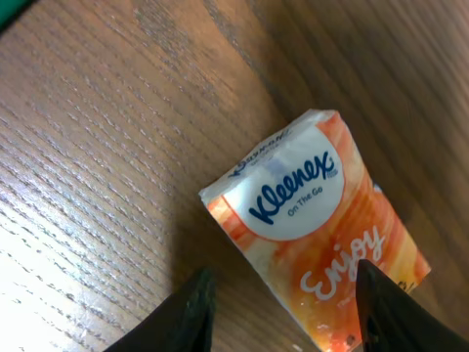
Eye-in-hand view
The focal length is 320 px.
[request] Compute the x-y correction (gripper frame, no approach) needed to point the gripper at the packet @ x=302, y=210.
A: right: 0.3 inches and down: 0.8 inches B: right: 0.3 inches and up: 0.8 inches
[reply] B: right: 0.3 inches and up: 0.8 inches
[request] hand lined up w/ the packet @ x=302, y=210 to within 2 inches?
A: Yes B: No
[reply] A: Yes
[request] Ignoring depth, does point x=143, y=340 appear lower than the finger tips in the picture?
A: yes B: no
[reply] A: yes
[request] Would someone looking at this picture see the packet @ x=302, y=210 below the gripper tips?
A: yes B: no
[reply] B: no
